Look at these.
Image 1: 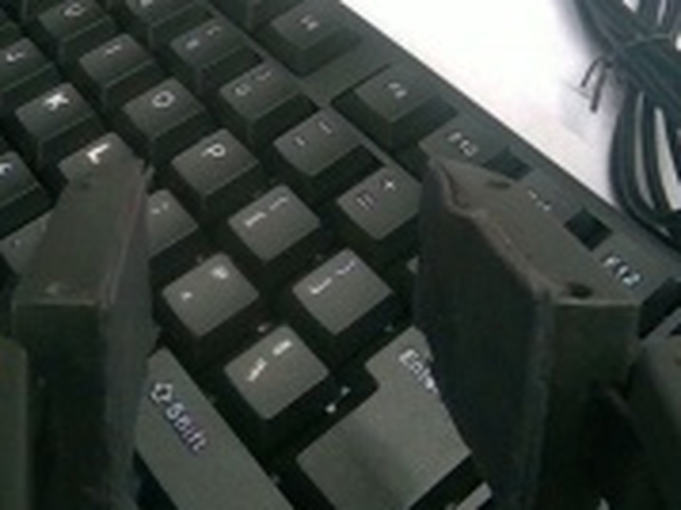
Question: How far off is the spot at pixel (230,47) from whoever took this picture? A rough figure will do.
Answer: 7 in.

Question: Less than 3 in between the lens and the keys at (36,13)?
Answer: No.

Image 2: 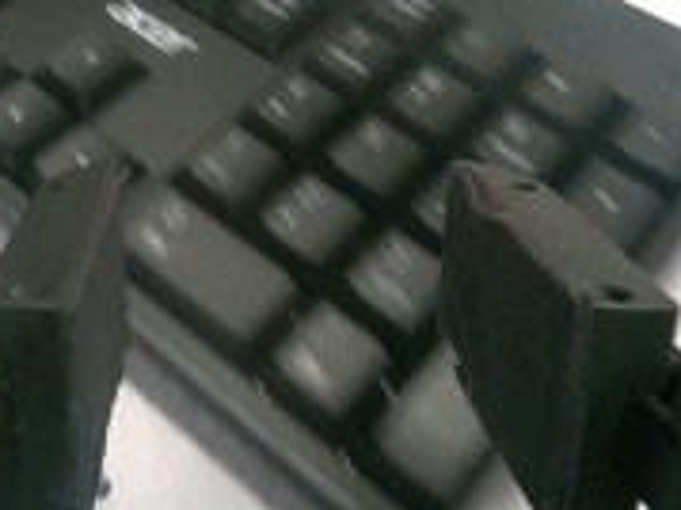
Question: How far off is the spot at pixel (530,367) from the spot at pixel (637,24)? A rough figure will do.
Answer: 5 in.

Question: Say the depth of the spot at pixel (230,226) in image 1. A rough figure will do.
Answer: 6 in.

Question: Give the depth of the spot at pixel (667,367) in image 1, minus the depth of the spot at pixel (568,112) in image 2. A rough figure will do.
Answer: -4 in.

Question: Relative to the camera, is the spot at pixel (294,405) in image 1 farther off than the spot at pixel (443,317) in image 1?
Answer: Yes.

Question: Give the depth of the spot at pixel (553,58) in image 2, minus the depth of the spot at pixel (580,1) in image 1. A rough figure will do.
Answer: -2 in.

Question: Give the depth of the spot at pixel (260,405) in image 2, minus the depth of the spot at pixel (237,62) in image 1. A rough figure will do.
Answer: -2 in.

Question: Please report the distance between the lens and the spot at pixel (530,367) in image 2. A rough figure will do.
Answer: 3 in.

